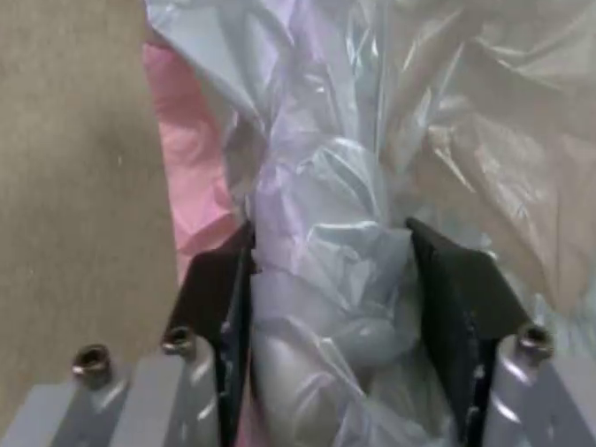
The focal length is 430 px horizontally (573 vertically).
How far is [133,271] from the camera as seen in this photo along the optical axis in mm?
353

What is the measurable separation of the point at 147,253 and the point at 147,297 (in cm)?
2.7

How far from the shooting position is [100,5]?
400mm

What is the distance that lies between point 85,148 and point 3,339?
0.130 metres

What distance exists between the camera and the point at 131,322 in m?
0.343

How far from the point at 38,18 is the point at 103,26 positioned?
5.6 cm

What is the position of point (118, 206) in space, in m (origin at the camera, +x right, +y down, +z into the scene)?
(-0.151, -0.011, 0.362)

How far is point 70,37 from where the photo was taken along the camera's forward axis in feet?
1.271

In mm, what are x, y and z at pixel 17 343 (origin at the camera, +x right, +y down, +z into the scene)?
(-213, 68, 324)

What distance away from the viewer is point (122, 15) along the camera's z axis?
0.402 m

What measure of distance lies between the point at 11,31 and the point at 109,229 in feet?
0.535

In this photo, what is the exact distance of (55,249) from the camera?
0.345 m

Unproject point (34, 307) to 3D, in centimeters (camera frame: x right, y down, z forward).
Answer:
(-20.5, 4.9, 33.2)

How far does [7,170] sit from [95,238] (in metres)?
0.083

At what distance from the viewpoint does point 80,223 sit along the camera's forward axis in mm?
353

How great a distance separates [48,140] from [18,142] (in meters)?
0.023

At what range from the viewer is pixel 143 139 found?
0.380 meters

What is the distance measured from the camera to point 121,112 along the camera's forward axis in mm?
381
